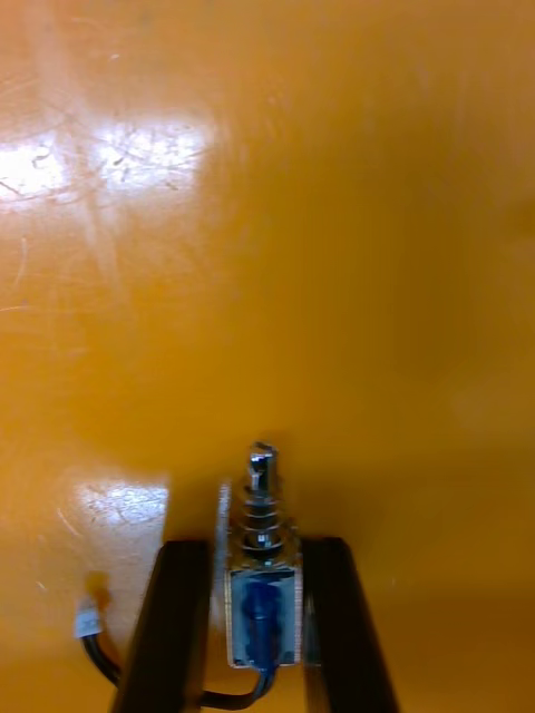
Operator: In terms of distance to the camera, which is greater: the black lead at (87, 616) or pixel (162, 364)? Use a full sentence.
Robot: Between the black lead at (87, 616) and pixel (162, 364), the more distant from the lens is the black lead at (87, 616).
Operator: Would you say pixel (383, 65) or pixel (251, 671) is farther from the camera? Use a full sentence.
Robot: As for pixel (383, 65) and pixel (251, 671), the farther away is pixel (251, 671).
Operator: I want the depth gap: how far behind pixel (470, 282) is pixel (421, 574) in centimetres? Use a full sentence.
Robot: Relative to the camera, pixel (421, 574) is deeper than pixel (470, 282) by 2.4 cm.
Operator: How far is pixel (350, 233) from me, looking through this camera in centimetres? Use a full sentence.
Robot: From the viewpoint of this photo, pixel (350, 233) is 7.5 cm away.
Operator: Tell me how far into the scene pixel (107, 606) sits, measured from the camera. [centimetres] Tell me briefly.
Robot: Pixel (107, 606) is at a depth of 10.3 cm.
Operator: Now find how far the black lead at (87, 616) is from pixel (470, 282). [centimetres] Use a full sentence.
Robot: A straight line from pixel (470, 282) to the black lead at (87, 616) would be 11.2 cm long.
